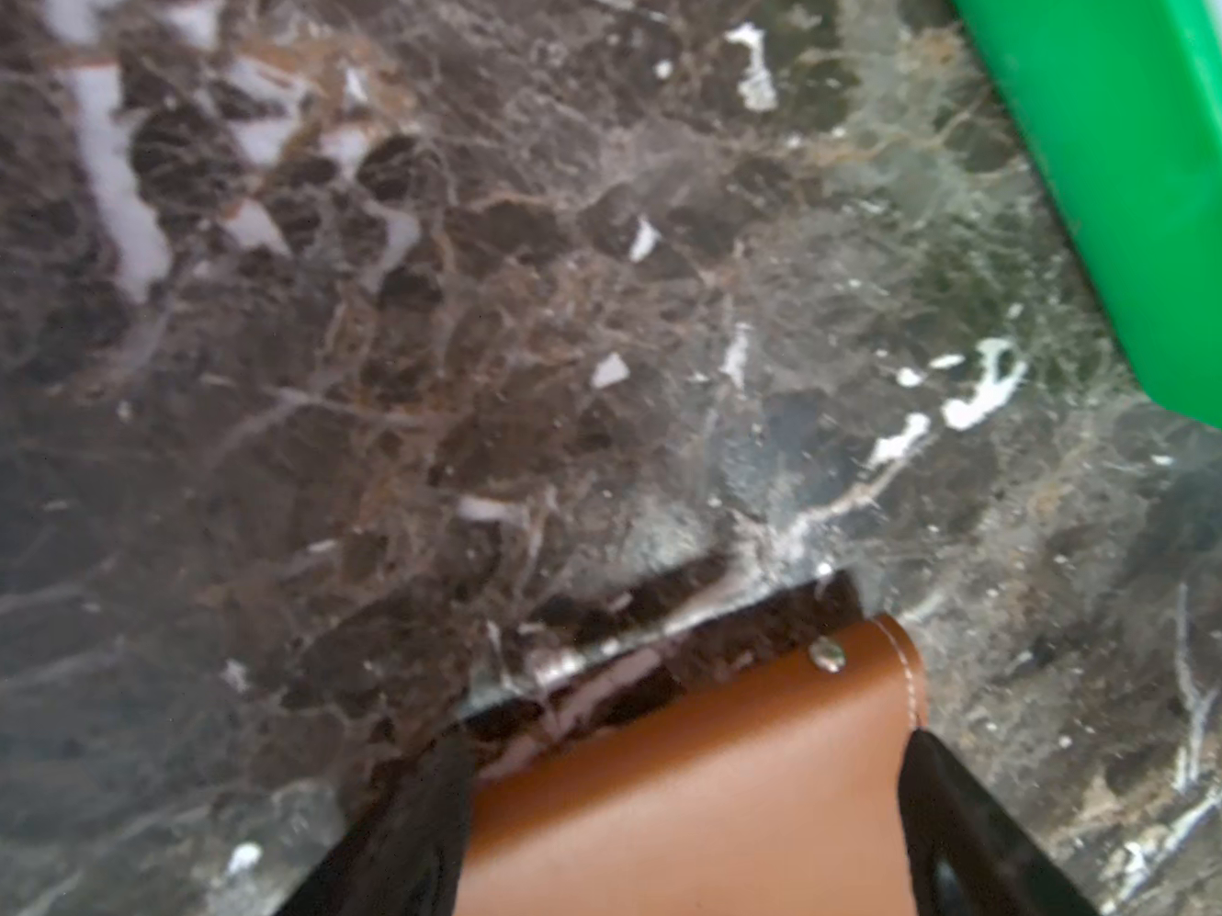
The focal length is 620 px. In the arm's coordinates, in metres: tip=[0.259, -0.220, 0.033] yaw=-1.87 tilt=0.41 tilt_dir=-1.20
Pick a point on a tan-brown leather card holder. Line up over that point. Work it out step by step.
Tan-brown leather card holder: pixel (692, 851)
Going straight down, the gripper lands at: (650, 723)
Error right in the image: about 0.006 m
Error up in the image: about -0.021 m
Image right, in the arm's axes = (cos(yaw), sin(yaw)) = (cos(-1.87), sin(-1.87)) = (-0.295, -0.956)
Image up, in the arm's axes = (-sin(yaw), cos(yaw)) = (0.956, -0.295)
Move = error right * image right + error up * image up = 0.006 * (-0.295, -0.956) + (-0.021) * (0.956, -0.295) = (-0.022, 0.000) m
Target = tip + move = (0.259, -0.220) + (-0.022, 0.000) = (0.237, -0.220) m
Distance to move = sqrt((-0.022)^2 + 0.000^2) = 0.022 m
Lined up before moving (within 0.02 m)? 0.022 >= 0.02, so no
